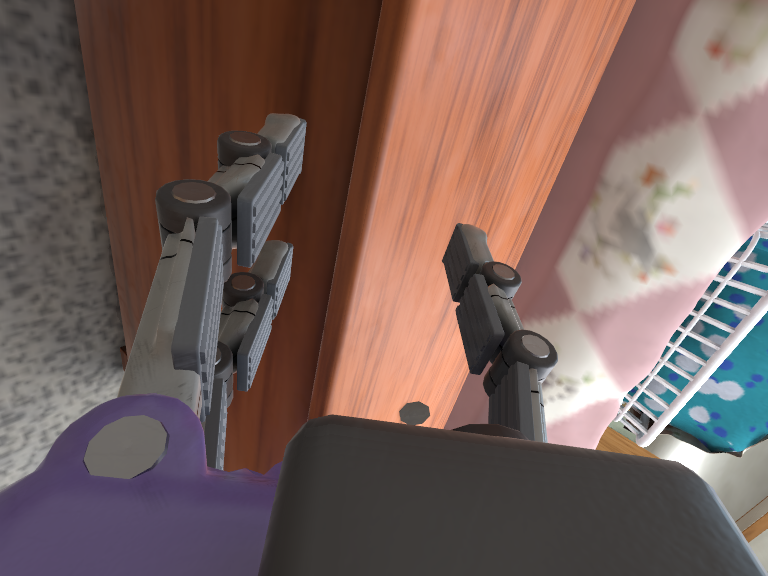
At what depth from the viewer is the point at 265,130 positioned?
124 mm

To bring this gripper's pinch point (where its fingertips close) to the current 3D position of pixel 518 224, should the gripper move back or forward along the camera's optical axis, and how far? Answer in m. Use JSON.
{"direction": "forward", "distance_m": 0.350}

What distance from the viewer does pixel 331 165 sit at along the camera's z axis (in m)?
0.261

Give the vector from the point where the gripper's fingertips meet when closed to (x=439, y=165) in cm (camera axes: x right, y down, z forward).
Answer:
(4.2, -7.0, 11.8)

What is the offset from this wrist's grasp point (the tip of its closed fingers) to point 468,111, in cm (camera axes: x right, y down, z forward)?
(6.2, -10.6, 11.3)

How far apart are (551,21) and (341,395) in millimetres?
339

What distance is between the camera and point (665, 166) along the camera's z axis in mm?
525

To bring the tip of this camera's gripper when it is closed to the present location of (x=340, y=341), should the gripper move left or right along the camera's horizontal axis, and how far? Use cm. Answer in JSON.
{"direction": "left", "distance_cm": 2.8}

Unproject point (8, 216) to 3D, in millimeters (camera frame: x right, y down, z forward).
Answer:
(-491, -94, 511)

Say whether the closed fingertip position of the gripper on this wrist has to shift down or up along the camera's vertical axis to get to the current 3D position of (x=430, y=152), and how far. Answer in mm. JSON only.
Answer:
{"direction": "up", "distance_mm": 73}

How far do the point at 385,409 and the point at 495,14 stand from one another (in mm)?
371

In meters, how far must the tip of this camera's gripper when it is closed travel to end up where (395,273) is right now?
0.145

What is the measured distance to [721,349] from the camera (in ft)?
2.811

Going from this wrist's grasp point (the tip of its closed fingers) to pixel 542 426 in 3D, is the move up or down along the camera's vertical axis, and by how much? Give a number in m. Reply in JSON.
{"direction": "down", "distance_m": 0.048}

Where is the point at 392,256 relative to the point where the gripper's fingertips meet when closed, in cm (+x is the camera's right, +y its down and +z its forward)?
(1.0, -0.8, 12.8)

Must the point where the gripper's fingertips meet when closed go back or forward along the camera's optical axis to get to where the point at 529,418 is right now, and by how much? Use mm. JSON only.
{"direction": "back", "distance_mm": 59}

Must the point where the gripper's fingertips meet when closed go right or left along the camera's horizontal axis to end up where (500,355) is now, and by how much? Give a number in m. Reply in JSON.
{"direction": "right", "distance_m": 0.039}

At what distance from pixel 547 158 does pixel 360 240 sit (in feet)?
1.074

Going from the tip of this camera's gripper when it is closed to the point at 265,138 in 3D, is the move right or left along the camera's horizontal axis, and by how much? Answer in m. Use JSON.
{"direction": "left", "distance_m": 0.031}

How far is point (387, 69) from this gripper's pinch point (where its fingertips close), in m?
0.106
